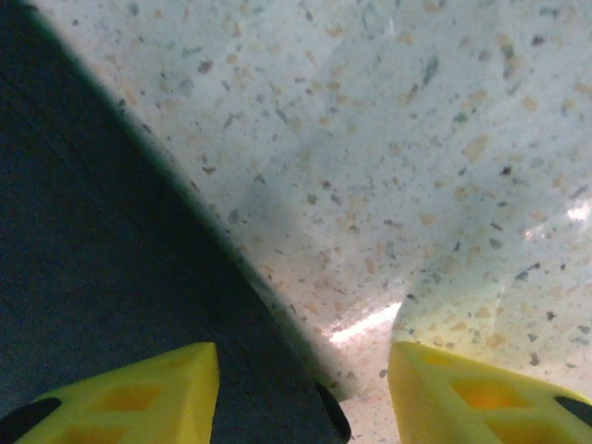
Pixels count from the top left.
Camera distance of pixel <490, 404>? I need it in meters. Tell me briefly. The range from the camera to pixel <490, 404> is 0.071 m.
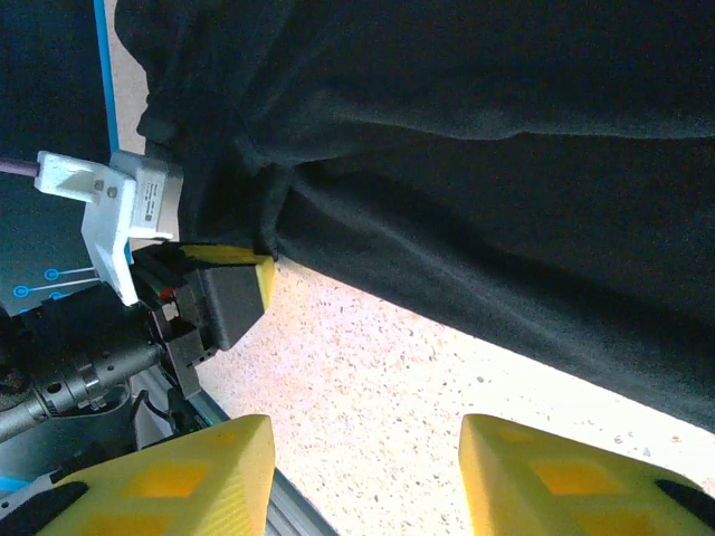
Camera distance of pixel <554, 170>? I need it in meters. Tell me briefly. The range from the camera to pixel <554, 170> is 0.166 m.
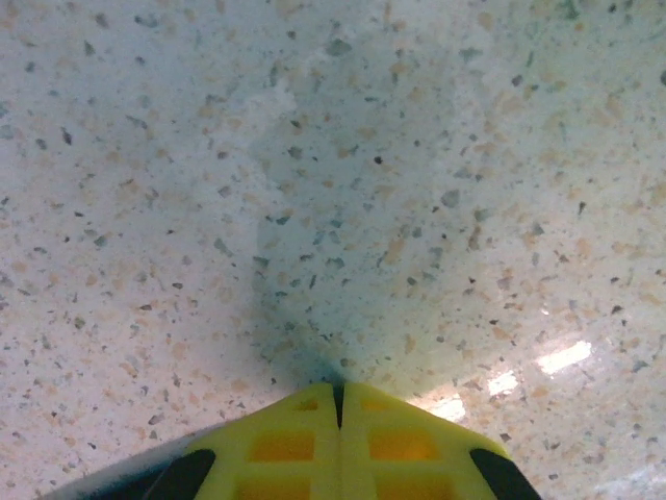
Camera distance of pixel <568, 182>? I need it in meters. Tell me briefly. The range from the camera to pixel <568, 182> is 0.077 m.
